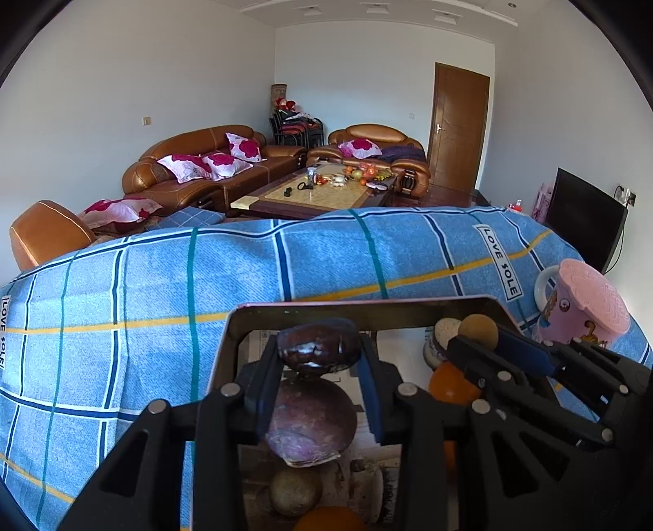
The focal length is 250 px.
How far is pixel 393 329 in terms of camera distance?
185mm

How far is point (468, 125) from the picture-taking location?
2836 mm

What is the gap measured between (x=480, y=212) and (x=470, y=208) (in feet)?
0.049

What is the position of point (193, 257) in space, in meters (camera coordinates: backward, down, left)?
(-0.191, -0.018, 0.106)

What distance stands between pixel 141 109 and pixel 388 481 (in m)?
2.845

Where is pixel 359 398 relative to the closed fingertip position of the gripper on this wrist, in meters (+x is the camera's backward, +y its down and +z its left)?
(-0.020, 0.044, -0.027)

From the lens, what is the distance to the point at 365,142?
115.14 inches

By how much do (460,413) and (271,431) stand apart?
8.0 centimetres

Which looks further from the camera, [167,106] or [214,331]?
[167,106]

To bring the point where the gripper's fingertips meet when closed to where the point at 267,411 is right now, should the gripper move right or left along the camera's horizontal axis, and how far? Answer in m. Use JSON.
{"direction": "left", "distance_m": 0.018}

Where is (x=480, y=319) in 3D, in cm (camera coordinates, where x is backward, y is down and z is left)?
(-12.2, 2.3, -9.4)

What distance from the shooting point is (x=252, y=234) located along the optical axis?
22.1 cm

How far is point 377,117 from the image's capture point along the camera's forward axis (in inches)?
126.62

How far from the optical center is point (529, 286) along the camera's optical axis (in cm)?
21.8

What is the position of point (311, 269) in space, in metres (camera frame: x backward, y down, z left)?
(-0.202, -0.008, 0.006)

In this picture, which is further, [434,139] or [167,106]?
[434,139]

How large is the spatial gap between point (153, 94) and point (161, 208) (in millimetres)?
1558

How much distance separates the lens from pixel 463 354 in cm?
11.5

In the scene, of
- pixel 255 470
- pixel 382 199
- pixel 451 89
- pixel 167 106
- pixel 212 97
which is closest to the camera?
pixel 255 470

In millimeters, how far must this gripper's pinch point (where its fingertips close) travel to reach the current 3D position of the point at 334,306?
34

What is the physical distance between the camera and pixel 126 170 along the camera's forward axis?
5.410 feet

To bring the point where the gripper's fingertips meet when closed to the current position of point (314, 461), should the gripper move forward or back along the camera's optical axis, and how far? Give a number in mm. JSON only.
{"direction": "back", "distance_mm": 39}

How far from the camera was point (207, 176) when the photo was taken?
6.065ft

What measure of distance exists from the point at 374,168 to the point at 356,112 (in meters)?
2.371

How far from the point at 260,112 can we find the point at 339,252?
13.424 feet

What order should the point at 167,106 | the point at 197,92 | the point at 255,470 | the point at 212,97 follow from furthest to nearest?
the point at 212,97, the point at 197,92, the point at 167,106, the point at 255,470

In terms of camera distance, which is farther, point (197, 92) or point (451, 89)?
point (451, 89)
